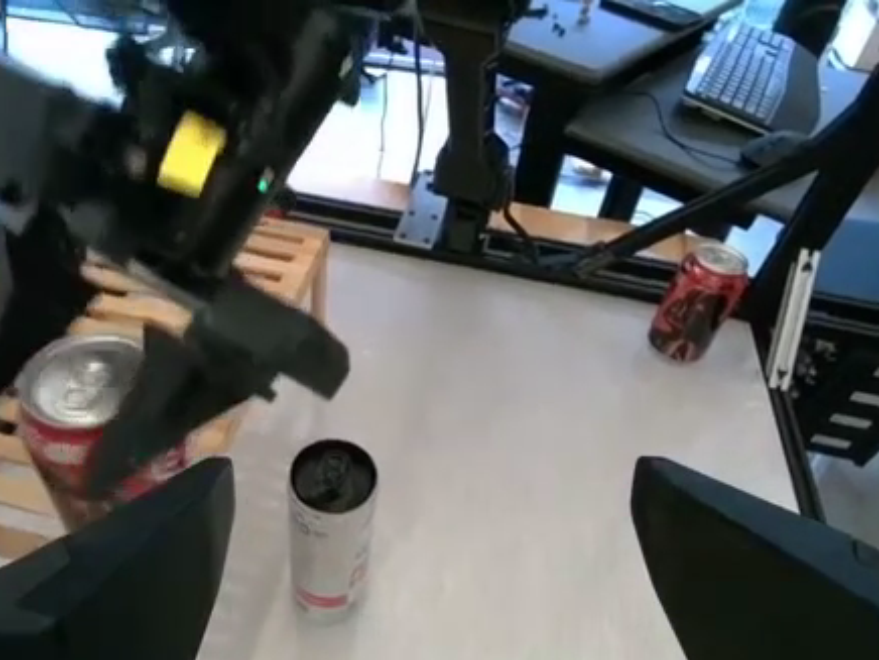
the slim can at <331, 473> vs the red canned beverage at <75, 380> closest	The red canned beverage.
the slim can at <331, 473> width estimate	2 inches.
